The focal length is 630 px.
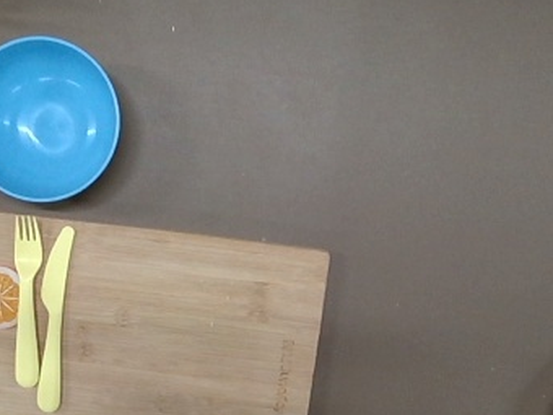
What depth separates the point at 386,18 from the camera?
586mm

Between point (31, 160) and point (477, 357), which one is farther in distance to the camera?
point (477, 357)

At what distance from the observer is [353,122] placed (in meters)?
0.585

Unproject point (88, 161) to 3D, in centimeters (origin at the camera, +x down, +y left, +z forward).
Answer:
(-4.0, 16.7, 55.1)

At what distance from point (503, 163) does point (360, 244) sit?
14.4 cm

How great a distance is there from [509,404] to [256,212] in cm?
29.5

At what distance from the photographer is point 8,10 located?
563 mm

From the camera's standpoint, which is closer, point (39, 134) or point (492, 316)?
point (39, 134)

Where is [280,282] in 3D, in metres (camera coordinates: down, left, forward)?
(0.068, -0.003, 0.566)

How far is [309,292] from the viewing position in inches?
22.35

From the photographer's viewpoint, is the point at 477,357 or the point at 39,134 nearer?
the point at 39,134

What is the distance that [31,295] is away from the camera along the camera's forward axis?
0.548 metres

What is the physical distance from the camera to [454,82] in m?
0.591

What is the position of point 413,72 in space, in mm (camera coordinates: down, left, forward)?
(-117, -119, 588)

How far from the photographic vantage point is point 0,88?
1.742 ft

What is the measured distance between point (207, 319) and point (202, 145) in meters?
0.157

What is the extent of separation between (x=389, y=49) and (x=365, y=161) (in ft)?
0.326

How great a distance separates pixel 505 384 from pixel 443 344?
6.9 centimetres

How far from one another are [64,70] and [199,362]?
0.284 meters

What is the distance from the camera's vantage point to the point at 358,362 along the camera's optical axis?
58.6 centimetres

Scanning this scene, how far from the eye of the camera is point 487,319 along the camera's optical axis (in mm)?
594
